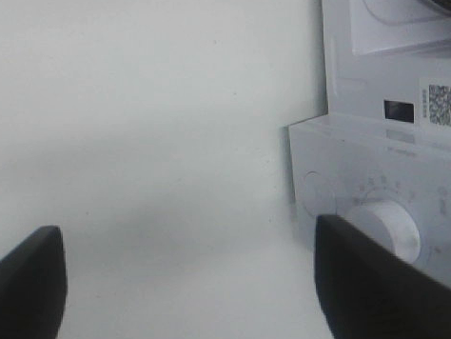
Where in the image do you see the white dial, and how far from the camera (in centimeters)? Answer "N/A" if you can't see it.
(383, 230), 25 centimeters
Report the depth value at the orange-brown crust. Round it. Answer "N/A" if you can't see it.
N/A
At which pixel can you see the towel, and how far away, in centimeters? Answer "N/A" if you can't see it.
N/A
